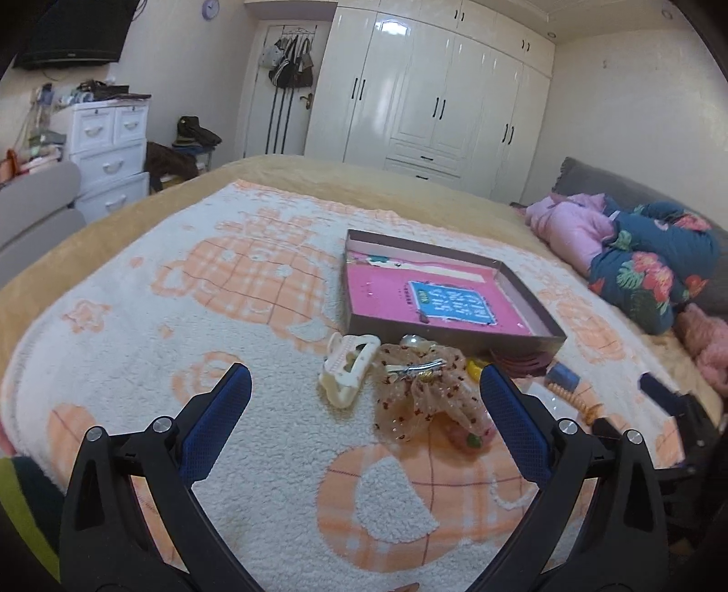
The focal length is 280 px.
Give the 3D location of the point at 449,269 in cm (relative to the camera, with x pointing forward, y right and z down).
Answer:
(48.1, 15.3, -3.7)

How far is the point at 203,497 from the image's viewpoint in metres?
0.115

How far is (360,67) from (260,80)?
4.198ft

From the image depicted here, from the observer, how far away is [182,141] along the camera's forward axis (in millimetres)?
1669

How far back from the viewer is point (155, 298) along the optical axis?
25.2 cm

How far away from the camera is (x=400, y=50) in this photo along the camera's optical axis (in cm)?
193.2

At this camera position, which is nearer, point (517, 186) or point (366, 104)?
point (366, 104)

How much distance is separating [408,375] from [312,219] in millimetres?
437

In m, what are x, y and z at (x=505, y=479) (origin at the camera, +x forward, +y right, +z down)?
(0.159, 0.110, 0.147)

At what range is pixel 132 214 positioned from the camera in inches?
16.15

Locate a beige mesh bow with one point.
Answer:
[419, 392]

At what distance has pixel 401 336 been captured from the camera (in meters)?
0.271

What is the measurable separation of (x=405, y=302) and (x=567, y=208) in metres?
0.982

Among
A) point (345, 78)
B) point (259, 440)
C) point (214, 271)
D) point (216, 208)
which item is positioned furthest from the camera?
point (345, 78)

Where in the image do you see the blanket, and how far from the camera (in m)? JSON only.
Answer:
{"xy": [137, 364], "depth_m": 0.176}

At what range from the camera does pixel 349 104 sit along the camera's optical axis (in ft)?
7.364

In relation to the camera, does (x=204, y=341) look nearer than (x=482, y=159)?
Yes

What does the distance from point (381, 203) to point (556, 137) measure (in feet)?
8.467

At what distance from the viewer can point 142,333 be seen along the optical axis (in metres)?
0.206
